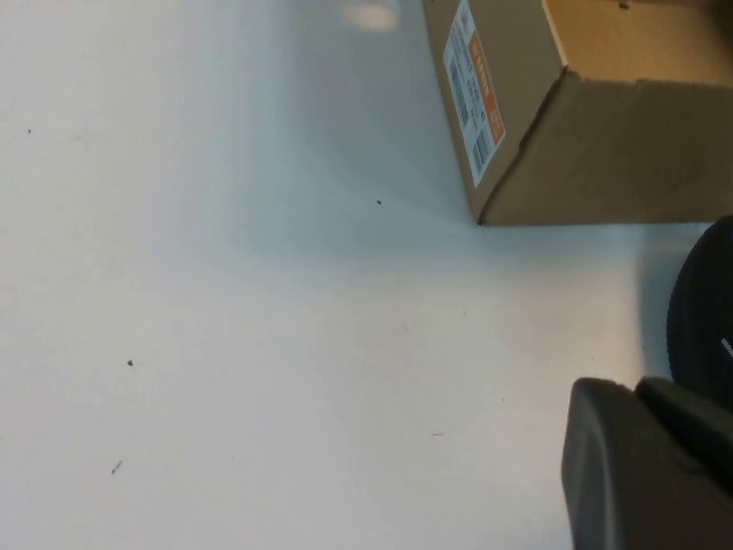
Let me know the depth of pixel x=23, y=478.
(a) 66 centimeters
(b) 46 centimeters
(c) 95 centimeters
(d) 32 centimeters
(d) 32 centimeters
Okay, how far behind pixel x=512, y=504 does pixel x=530, y=272 sit?
(a) 10 centimeters
(b) 15 centimeters
(c) 7 centimeters
(d) 22 centimeters
(c) 7 centimeters
Not the pixel distance, the real one: how far is pixel x=23, y=478 from pixel x=530, y=272?
(a) 29 centimeters
(b) 96 centimeters
(c) 53 centimeters
(d) 16 centimeters
(a) 29 centimeters
Please report the distance between the lens and pixel x=202, y=24.
(a) 28 centimeters
(b) 46 centimeters
(b) 46 centimeters
Is pixel x=709, y=42 nearer the camera than pixel x=323, y=125, or is it the reverse?
(a) pixel x=709, y=42
(b) pixel x=323, y=125
(b) pixel x=323, y=125
How much distance separates the camera from pixel x=44, y=337?
(a) 35 centimeters
(b) 17 centimeters
(a) 35 centimeters
